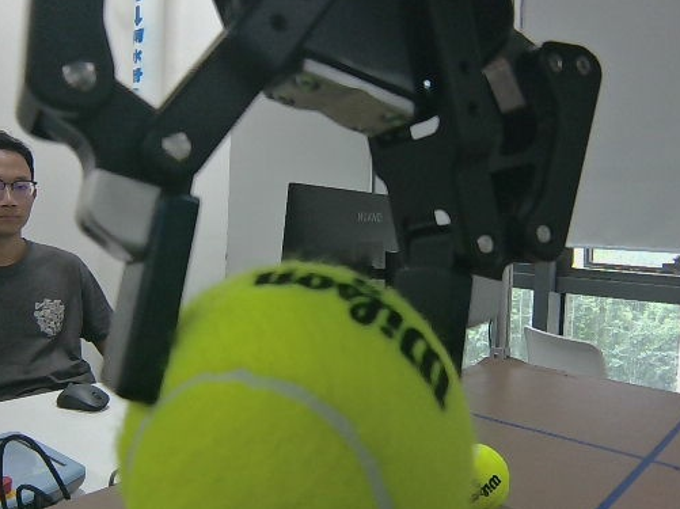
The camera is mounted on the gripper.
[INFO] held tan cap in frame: No
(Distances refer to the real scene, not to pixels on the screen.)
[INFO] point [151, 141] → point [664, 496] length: 78.1 cm
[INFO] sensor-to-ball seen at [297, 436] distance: 9.7 cm
